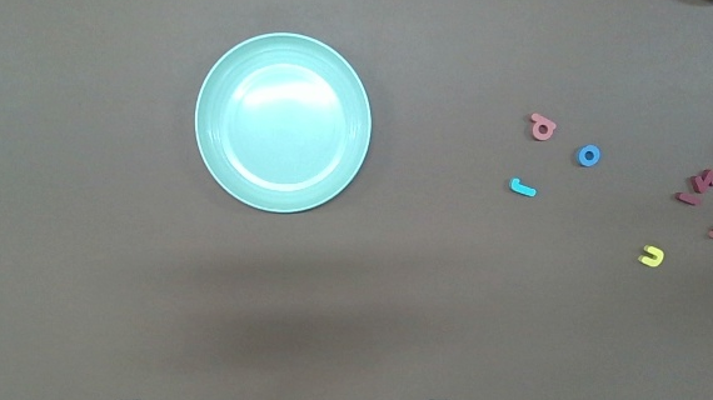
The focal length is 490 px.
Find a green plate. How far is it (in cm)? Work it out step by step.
Location: (283, 123)
Endpoints: (283, 33), (283, 213)
Size in the image = 213 - 33 = 180 px
Real size: about 19.9 cm
Distance from the camera = focal length * real size / size in the image = 490 * 19.9 / 180 = 54.2 cm
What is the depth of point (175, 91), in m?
0.559
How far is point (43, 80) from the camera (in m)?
0.555
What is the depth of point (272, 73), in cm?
55.0
